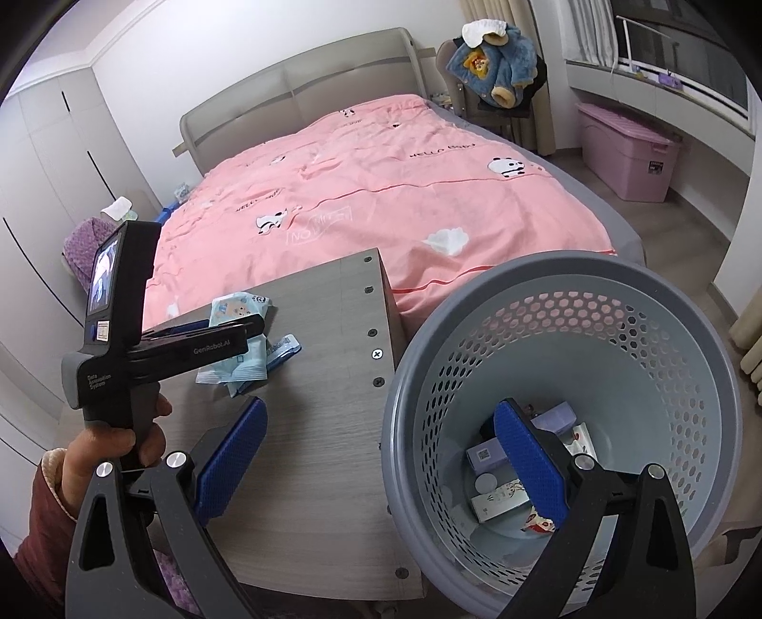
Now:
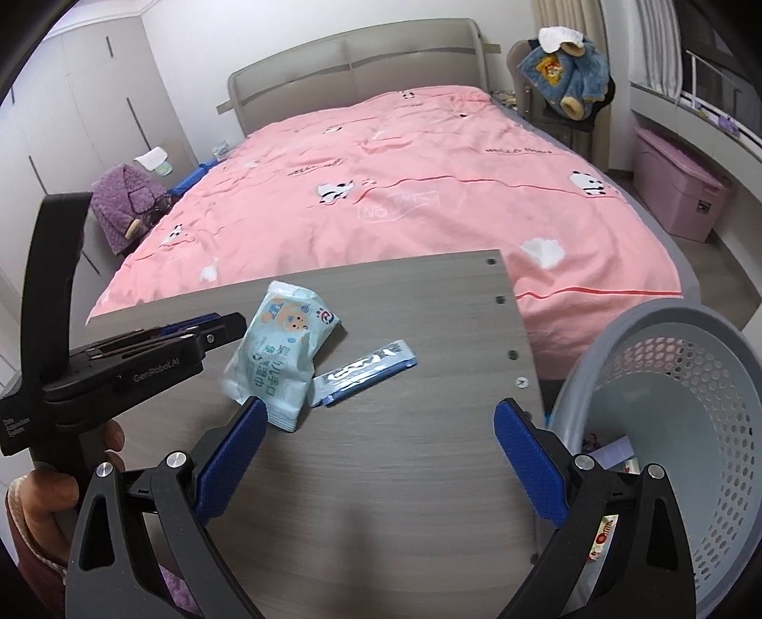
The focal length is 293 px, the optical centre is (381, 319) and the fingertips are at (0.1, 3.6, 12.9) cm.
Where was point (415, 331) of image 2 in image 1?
[301, 326]
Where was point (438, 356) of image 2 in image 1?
[317, 343]
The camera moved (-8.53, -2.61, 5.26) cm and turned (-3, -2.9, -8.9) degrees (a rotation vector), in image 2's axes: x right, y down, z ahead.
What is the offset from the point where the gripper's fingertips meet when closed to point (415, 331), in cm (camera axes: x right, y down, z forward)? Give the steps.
Match in image 1: (301, 326)
Lens distortion: small
Without the rotation = (301, 326) rotated by (3, 2.9, 8.9) degrees = (318, 300)
Parallax in x = 318 - 415 = -97 px
Pixels from centre = 318 - 381 = -63 px
Depth = (focal length * move right - pixels from centre * move ahead) / parallax = (293 * (-8.53) - (-63) * 5.26) / (-97) = (-2499.29 - (-331.38)) / (-97) = -2167.91 / (-97) = 22.3 cm
Right of the camera = (x - centre x) * depth / focal length = (415 - 381) * 22.3 / 293 = 2.6 cm
Down from the camera = (y - centre y) * depth / focal length = (331 - 319) * 22.3 / 293 = 0.9 cm
Offset = (right, down, depth) - fingertips = (2.6, 0.9, 22.3) - (0.1, 3.6, 12.9) = (2.5, -2.7, 9.4) cm
Between the fingers? no
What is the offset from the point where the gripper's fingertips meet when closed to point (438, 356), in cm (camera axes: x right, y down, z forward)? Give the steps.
Match in image 1: (317, 343)
Lens distortion: small
Without the rotation = (317, 343) rotated by (3, 2.9, 8.9) degrees = (331, 319)
Parallax in x = 331 - 438 = -107 px
Pixels from centre = 331 - 381 = -50 px
Depth = (focal length * move right - pixels from centre * move ahead) / parallax = (293 * (-8.53) - (-50) * 5.26) / (-107) = (-2499.29 - (-263)) / (-107) = -2236.29 / (-107) = 20.9 cm
Right of the camera = (x - centre x) * depth / focal length = (438 - 381) * 20.9 / 293 = 4.1 cm
Down from the camera = (y - centre y) * depth / focal length = (356 - 319) * 20.9 / 293 = 2.6 cm
Offset = (right, down, depth) - fingertips = (4.1, 2.6, 20.9) - (0.1, 3.6, 12.9) = (4.0, -1.0, 8.0) cm
Between the fingers? no
